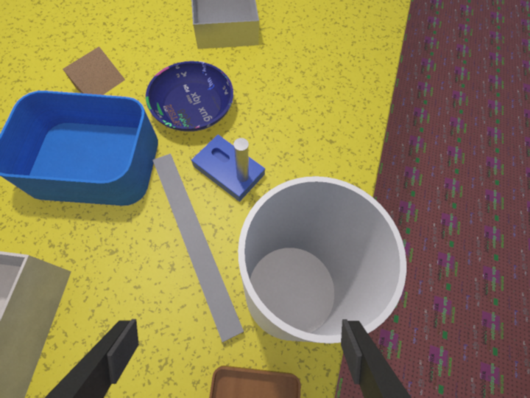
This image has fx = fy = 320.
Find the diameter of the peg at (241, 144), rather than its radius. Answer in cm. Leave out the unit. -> 1.5
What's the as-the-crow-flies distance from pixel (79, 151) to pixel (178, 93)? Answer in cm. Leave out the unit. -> 15.1
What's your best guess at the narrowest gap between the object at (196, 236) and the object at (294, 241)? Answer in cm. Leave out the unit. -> 1.3
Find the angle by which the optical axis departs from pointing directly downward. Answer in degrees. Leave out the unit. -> 24
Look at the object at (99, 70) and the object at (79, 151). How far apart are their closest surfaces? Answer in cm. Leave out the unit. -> 3.6
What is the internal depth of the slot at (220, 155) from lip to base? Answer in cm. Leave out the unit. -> 0.8
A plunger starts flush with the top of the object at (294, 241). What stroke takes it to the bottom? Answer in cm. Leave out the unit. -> 16.3
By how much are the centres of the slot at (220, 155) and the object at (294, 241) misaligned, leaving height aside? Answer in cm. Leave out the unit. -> 18.2
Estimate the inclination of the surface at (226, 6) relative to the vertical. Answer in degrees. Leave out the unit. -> 90
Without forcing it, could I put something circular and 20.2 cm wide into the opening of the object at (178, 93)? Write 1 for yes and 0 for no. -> 0
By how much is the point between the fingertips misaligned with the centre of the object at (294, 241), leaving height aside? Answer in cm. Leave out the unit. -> 6.6
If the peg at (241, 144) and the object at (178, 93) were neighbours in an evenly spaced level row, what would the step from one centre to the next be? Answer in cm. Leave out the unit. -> 13.8
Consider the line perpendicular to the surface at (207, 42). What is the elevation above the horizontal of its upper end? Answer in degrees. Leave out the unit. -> 0
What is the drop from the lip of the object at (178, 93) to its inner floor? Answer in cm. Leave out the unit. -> 2.2
